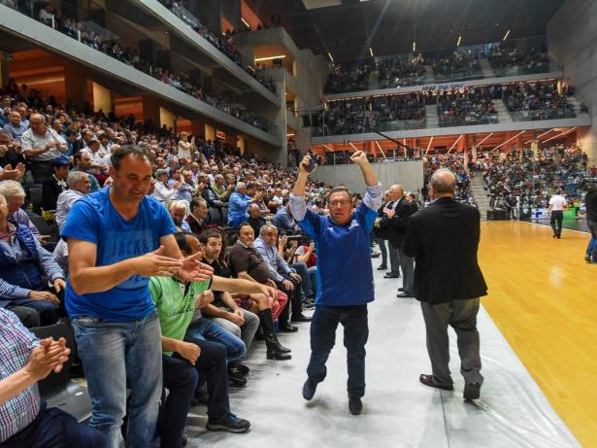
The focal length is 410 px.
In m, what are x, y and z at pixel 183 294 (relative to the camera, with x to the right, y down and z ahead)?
(-0.70, 0.43, 2.52)

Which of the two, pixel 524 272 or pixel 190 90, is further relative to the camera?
pixel 190 90

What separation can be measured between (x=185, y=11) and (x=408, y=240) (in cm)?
1795

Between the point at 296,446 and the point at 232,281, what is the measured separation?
1.09 meters

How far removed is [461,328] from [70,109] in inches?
499

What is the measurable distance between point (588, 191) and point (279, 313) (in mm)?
7218

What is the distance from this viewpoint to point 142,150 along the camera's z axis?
6.16ft

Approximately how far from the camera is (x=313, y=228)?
125 inches

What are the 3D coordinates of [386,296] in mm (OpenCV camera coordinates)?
(1399, 1152, 6525)

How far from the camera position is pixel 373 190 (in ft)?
9.99

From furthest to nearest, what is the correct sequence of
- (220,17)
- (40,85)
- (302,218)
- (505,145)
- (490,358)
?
1. (505,145)
2. (220,17)
3. (40,85)
4. (490,358)
5. (302,218)

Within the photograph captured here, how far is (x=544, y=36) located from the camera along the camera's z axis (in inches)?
1362

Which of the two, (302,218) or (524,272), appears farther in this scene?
(524,272)

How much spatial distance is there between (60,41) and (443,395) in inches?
509

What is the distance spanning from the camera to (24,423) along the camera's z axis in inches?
60.3

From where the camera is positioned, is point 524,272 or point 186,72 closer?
point 524,272

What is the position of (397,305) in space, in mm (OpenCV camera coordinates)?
(1431, 1178, 5954)

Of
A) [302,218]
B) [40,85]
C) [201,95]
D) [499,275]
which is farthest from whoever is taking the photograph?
[201,95]

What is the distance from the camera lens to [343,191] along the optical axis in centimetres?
318

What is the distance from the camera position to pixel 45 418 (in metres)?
1.61

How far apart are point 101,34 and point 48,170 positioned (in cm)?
975

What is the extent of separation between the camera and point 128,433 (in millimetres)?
2062

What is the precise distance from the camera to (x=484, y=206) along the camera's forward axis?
25010 millimetres
